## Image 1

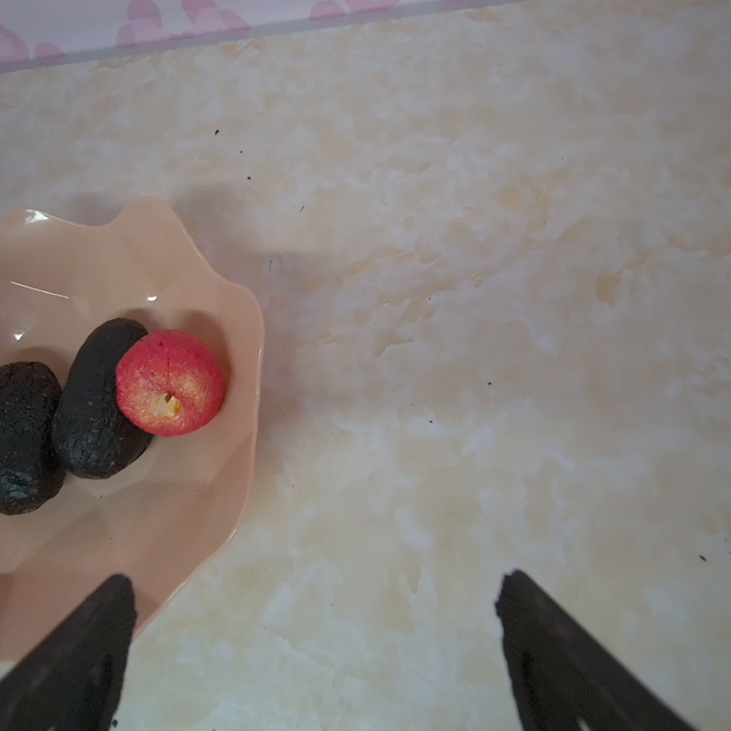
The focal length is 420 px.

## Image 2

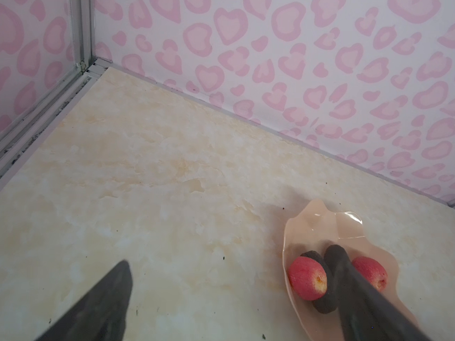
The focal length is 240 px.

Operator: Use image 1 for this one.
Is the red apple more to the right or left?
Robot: Left.
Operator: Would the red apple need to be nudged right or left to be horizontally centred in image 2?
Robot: Left.
